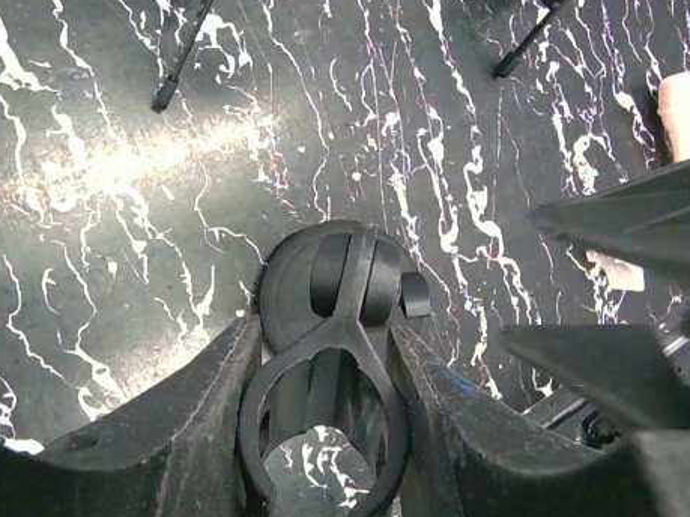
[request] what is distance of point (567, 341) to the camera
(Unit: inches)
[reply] From where the picture was taken, point (567, 341) is about 11.4 inches away.
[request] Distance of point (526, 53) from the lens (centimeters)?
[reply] Point (526, 53) has a depth from the camera of 53.5 centimeters.
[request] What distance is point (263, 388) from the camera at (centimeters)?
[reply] Seen from the camera, point (263, 388) lies at a depth of 11.8 centimeters.
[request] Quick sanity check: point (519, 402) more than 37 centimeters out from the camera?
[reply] Yes.
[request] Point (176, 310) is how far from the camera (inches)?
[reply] Point (176, 310) is at a depth of 15.3 inches.
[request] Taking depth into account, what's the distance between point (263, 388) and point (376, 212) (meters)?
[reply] The vector from point (263, 388) to point (376, 212) has a length of 0.352 meters.
